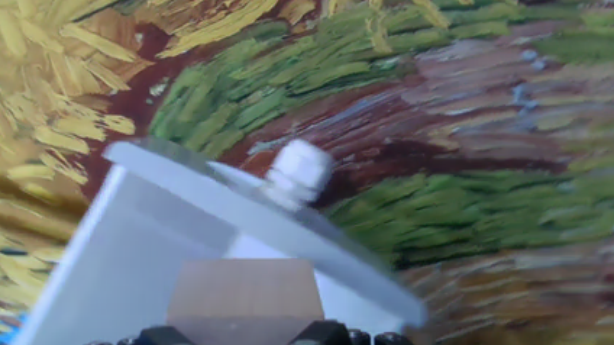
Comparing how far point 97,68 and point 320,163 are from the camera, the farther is point 97,68.
